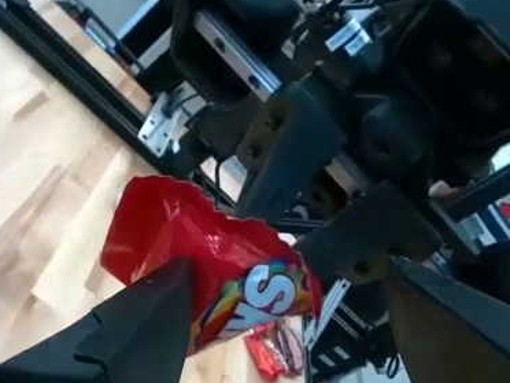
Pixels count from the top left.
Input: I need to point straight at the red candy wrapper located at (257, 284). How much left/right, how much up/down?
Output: 0.8 centimeters to the left, 0.4 centimeters down
